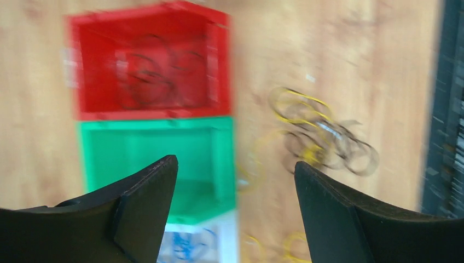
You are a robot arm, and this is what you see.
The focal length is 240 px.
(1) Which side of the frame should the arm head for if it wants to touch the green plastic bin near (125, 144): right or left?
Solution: left
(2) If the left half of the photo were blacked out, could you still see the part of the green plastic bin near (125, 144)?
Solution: no
